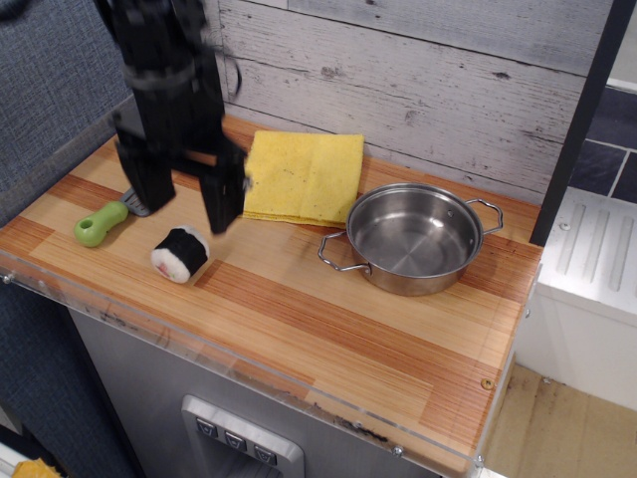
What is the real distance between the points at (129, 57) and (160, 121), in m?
0.041
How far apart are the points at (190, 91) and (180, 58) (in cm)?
2.1
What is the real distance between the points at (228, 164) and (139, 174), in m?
0.071
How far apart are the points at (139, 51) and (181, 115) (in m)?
0.042
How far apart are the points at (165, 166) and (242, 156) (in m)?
0.066
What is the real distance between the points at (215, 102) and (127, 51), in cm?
6.5
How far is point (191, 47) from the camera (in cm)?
33.2
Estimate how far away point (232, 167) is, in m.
0.362
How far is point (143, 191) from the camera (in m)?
0.405
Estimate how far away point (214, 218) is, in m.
0.384
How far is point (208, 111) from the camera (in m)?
0.373
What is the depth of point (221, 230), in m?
0.390
